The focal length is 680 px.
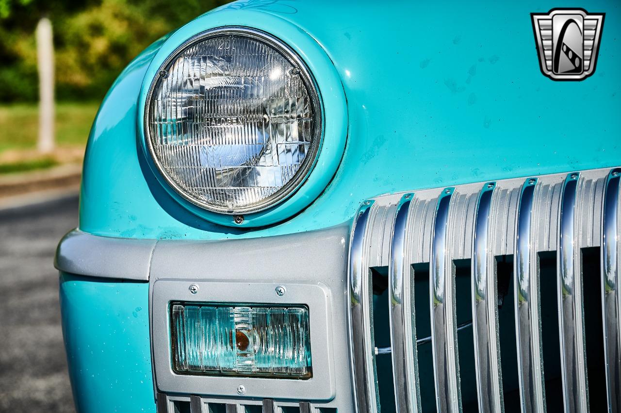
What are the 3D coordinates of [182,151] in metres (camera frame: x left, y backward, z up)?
(0.24, -1.28, 0.10)

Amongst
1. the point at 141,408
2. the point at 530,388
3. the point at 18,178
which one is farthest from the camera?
the point at 18,178

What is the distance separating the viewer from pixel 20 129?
17.8 m

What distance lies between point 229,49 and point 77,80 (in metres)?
23.7

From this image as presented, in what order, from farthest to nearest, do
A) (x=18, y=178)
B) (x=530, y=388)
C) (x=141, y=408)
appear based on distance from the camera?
(x=18, y=178), (x=141, y=408), (x=530, y=388)

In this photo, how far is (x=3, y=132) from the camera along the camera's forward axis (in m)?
17.5

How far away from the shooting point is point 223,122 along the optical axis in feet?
4.13

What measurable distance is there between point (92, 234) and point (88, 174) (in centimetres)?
12

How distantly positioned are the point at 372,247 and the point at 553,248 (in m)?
0.29

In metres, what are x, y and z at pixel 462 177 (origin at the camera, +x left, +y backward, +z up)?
(-0.28, -1.28, 0.05)

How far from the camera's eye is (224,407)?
1.27m

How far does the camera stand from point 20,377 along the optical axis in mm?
3236

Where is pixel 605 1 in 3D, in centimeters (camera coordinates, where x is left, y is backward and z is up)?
(-56, -129, 39)

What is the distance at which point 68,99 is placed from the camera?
22812 millimetres

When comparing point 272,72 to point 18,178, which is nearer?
point 272,72

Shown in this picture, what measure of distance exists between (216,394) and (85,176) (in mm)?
540

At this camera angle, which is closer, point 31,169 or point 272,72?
point 272,72

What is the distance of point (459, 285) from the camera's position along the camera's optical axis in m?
1.28

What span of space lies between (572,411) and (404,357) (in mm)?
275

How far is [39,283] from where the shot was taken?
480 centimetres

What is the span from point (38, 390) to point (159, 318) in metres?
2.15

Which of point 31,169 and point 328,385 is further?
point 31,169

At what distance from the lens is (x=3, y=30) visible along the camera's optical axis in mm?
20656
